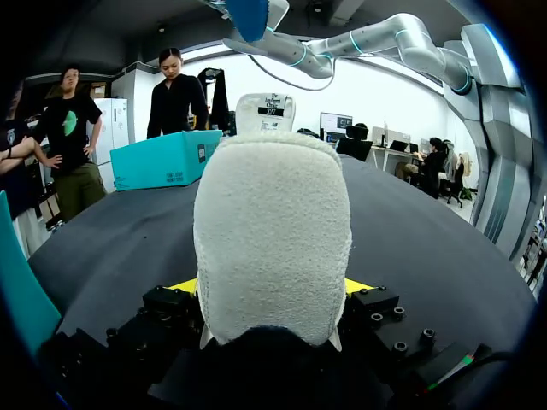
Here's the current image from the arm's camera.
How far is pixel (370, 267) from me, looking through this camera (feet)? Answer in JSON.
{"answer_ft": 0.5}
What is the Euclidean distance between pixel (341, 132) and pixel (370, 267) (feet)? Answer in JSON.
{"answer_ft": 10.4}
How far is it from pixel (389, 112) over to pixel (320, 207) (feet)? Answer in JSON.
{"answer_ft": 12.8}
how far behind pixel (320, 207), depth-wise, is pixel (279, 96) (feet)? Answer in JSON.
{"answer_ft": 0.4}
Could you estimate how far pixel (389, 112) is from the camera (feet)? Answer in JSON.
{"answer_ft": 8.5}
